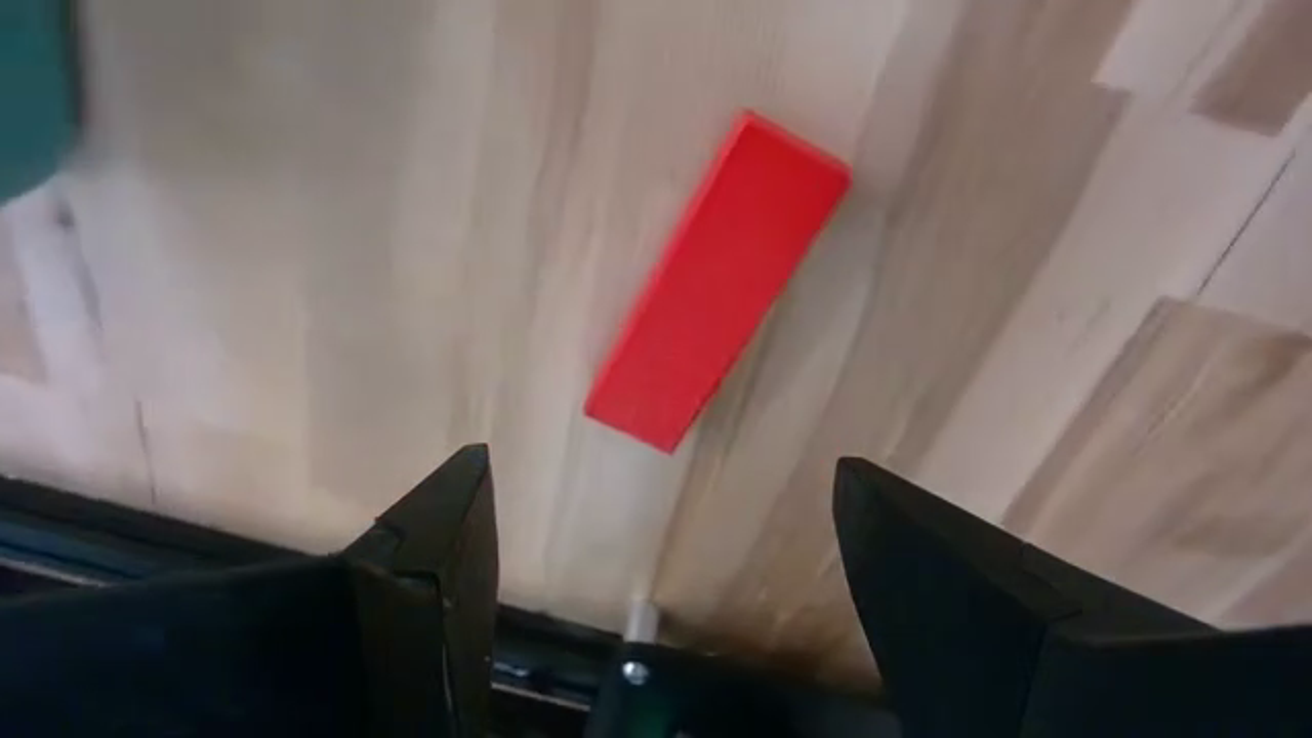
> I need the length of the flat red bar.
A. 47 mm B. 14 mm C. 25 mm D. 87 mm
D
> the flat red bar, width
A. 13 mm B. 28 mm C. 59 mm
B
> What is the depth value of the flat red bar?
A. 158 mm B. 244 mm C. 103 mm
A
